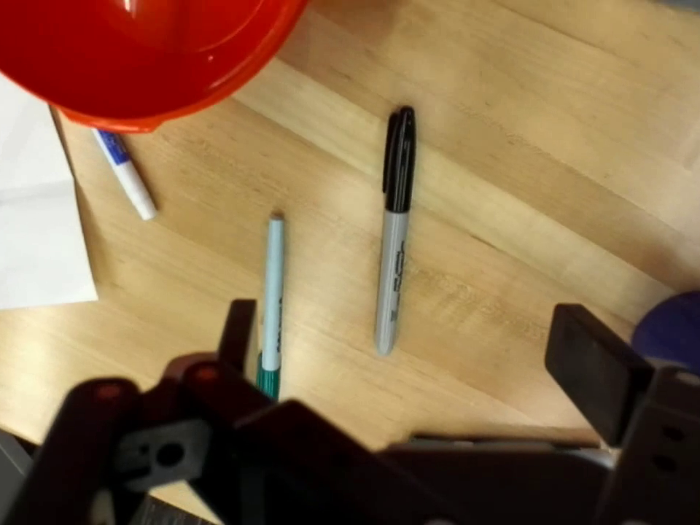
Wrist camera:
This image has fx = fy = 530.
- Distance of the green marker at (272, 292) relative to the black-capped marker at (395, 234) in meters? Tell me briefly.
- 0.072 m
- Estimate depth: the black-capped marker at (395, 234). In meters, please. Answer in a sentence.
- The depth is 0.272 m.
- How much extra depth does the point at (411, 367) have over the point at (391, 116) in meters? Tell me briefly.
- Estimated 0.060 m.
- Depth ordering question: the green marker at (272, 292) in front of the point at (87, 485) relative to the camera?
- no
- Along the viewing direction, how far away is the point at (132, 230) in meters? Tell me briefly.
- About 0.279 m from the camera.
